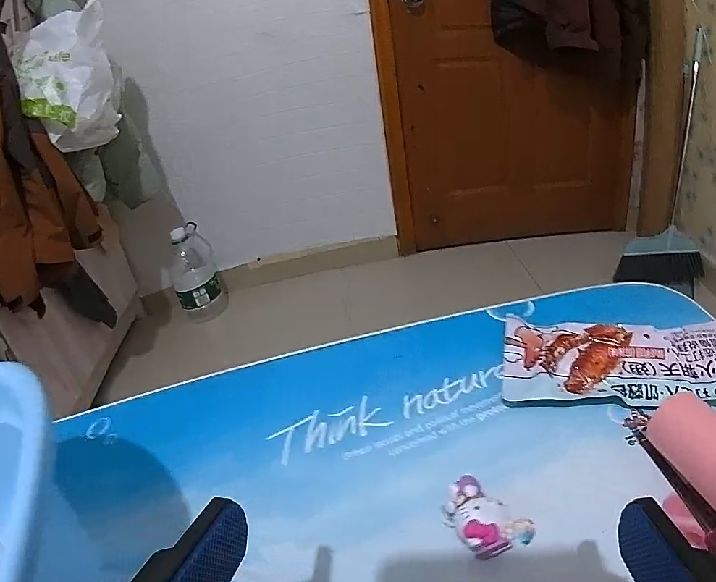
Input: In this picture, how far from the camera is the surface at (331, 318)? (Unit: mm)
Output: 1361 millimetres.
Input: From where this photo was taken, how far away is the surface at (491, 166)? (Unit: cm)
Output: 145.4 centimetres.
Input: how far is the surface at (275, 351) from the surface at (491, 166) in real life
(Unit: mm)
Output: 935 millimetres.
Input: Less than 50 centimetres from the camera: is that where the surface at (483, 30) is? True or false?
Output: False.
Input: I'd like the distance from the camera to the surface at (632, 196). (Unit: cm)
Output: 149.4 centimetres.
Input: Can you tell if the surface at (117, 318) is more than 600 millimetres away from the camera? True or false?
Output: True.
